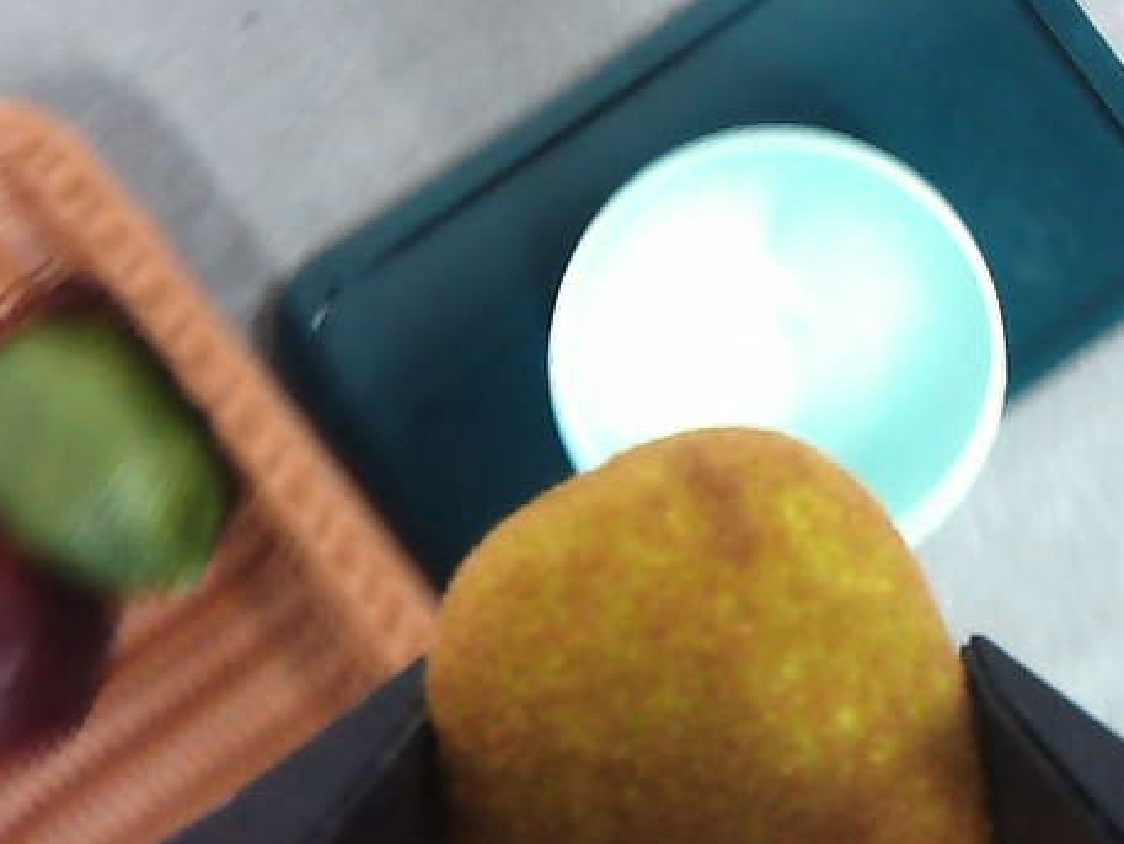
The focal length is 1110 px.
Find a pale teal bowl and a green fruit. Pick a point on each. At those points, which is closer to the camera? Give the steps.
Pale teal bowl: at (778, 279), depth ≈ 34.7 cm
Green fruit: at (99, 471), depth ≈ 28.7 cm
Compare the depths: 28.7 < 34.7
Closer: green fruit
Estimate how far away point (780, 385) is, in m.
0.35
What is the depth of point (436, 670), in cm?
10.3
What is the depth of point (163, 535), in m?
0.29
